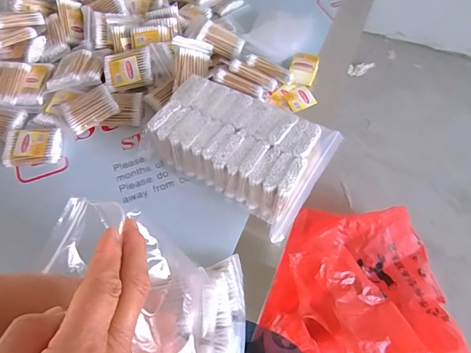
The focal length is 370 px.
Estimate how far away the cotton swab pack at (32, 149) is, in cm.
52.7
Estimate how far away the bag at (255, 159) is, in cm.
47.9
